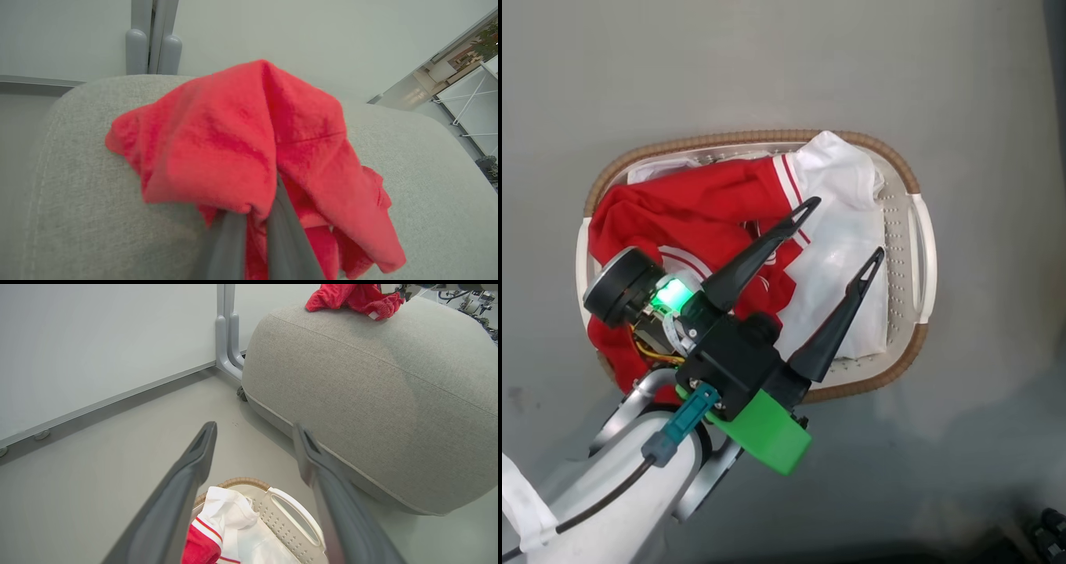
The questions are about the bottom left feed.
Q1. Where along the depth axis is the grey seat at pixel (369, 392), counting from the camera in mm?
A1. 327

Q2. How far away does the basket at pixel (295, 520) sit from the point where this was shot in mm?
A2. 299

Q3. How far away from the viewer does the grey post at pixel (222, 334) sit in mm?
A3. 671

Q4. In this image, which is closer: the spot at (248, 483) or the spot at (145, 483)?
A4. spot at (248, 483)

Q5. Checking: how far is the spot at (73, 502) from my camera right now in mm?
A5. 388

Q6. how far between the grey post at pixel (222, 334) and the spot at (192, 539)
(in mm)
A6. 622

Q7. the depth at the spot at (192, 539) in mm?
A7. 261

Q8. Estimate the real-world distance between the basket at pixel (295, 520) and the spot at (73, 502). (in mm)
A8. 461

